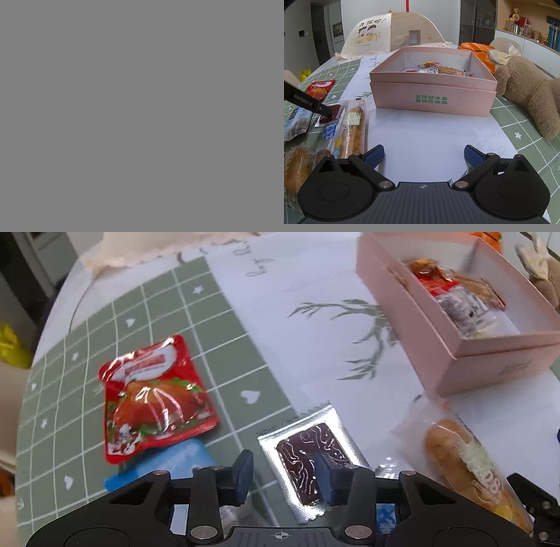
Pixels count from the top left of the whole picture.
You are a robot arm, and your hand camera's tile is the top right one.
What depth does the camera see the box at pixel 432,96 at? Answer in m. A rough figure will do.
0.19 m.
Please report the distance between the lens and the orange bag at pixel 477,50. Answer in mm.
359 mm.
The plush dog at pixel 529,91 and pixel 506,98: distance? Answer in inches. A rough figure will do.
3 in.
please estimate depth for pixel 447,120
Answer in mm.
199 mm.
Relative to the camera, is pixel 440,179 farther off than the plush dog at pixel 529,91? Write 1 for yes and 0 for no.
0
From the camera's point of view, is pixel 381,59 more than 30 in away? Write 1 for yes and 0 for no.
0
